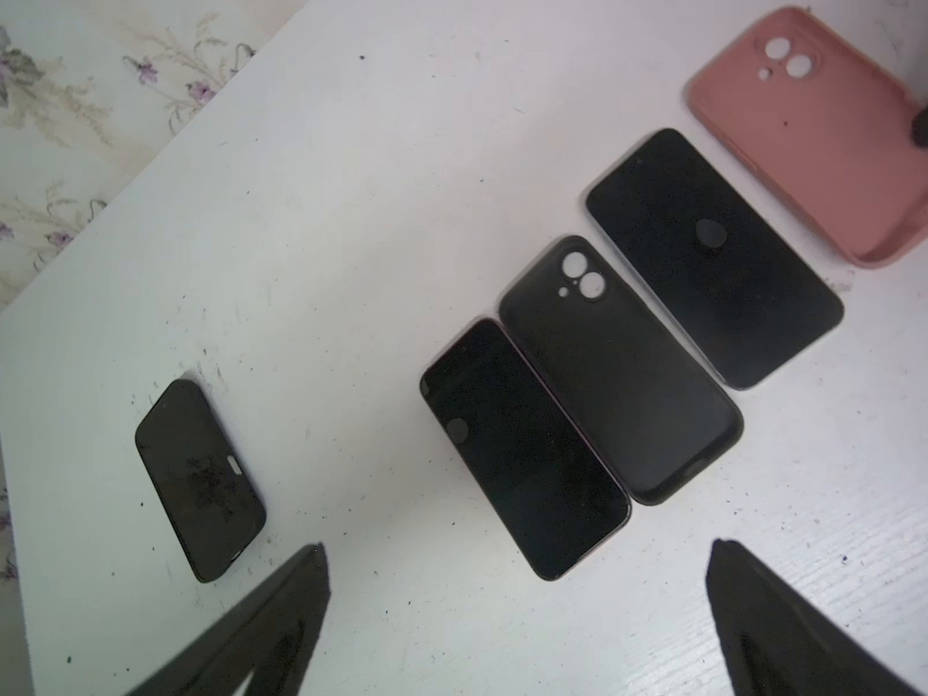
Suppose you trimmed away the left half of the picture. Would most of the glossy black phone remain?
A) yes
B) no
A)
Moving sideways, through which edge could the glossy black phone leave the frame only after the longer trip: left or right?
A) left
B) right
A)
